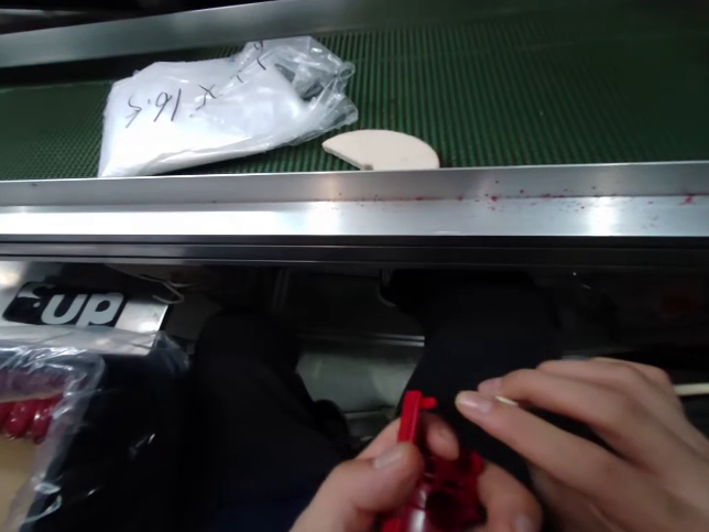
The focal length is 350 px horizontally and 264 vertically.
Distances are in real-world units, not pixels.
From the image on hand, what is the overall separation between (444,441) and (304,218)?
0.183 meters

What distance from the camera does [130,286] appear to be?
1.643ft

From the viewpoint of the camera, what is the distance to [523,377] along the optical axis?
0.162 metres

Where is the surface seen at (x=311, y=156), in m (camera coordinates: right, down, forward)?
(-0.037, -0.123, 0.284)

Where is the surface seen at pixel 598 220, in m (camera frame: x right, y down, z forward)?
(0.151, -0.039, 0.233)

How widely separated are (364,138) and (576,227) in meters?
0.168

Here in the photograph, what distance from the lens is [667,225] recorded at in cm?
23.0

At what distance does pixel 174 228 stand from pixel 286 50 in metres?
0.203

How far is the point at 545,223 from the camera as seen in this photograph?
236 mm

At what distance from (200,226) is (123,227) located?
0.206 feet

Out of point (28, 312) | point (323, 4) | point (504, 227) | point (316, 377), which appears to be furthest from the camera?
point (316, 377)

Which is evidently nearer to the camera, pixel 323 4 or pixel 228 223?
pixel 228 223

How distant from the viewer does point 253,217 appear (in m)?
0.250

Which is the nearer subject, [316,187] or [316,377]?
[316,187]

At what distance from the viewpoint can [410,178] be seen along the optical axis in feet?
0.806

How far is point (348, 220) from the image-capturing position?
0.247 metres

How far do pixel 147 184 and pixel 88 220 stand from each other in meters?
0.062

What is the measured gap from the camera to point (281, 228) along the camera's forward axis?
24.9 cm

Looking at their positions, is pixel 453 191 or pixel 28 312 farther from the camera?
pixel 28 312

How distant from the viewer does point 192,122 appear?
0.275m

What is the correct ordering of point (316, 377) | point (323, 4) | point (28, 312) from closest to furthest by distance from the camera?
point (323, 4)
point (28, 312)
point (316, 377)

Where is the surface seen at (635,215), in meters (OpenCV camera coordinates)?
(0.173, -0.043, 0.232)

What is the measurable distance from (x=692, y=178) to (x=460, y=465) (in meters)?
0.258
